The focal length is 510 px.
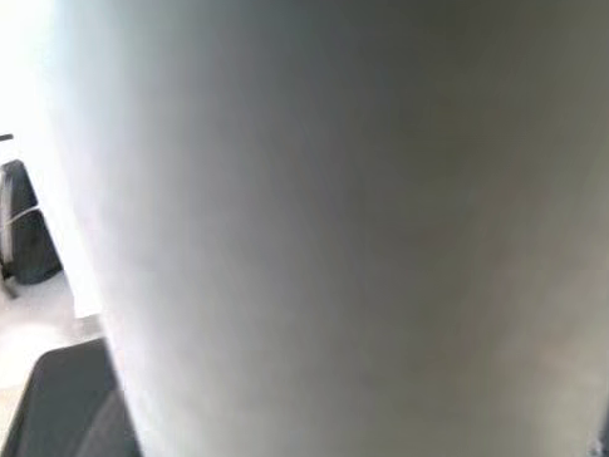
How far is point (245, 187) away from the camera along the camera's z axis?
0.041 meters

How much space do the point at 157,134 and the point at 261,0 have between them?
0.044 ft

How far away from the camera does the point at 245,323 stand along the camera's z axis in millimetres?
45

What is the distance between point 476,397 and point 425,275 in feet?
0.048

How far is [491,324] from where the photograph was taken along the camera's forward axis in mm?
44

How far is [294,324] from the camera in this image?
0.146ft

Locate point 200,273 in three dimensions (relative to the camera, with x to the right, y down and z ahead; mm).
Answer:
(-9, 4, 45)

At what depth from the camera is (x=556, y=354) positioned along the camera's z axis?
4.8cm

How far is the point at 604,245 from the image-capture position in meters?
0.045

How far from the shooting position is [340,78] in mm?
36

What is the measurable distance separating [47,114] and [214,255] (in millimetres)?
21

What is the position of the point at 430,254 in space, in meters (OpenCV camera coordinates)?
(0.010, 0.002, 0.041)

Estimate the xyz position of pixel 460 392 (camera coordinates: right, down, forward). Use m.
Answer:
(0.014, 0.015, 0.047)

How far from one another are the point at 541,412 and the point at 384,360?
0.018 metres

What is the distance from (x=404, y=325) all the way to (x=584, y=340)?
1.9 centimetres

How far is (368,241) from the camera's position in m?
0.041

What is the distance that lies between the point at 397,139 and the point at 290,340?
0.065 feet

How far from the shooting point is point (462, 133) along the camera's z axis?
0.037 m
